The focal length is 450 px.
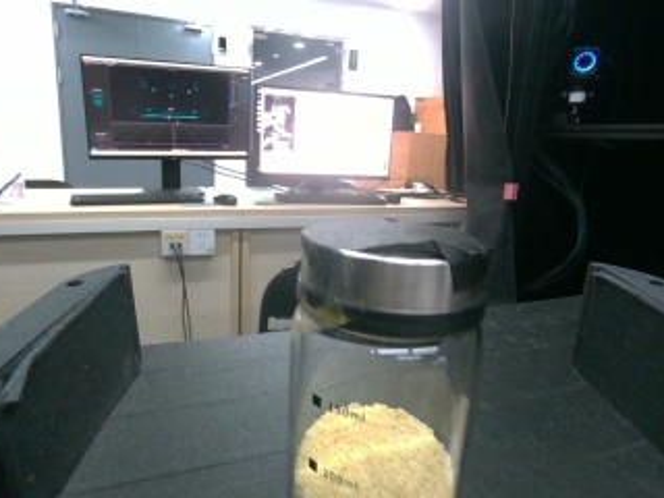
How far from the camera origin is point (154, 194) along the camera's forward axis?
1.589 metres

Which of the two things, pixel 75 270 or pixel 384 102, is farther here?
pixel 384 102

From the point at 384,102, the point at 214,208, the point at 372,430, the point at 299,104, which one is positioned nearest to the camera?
the point at 372,430

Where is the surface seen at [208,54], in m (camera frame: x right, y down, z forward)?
(-1.133, -1.774, 4.047)

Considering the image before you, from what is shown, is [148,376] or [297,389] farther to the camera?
[148,376]

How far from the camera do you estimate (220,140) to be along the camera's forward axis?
1.743 m

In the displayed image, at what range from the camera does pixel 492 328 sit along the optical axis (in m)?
0.344

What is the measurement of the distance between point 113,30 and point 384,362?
4458 millimetres

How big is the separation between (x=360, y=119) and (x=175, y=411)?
1.762 m

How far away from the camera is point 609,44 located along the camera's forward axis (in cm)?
135.3

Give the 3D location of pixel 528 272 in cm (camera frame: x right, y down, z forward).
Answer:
(64.3, 7.8, 151.3)

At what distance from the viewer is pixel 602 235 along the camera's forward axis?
4.698 feet

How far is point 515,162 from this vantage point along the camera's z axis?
4.708ft

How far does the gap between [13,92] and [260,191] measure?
9.943 ft

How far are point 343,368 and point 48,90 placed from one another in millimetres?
4435

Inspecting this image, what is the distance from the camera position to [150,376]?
0.793 ft

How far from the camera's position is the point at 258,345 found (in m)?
0.290

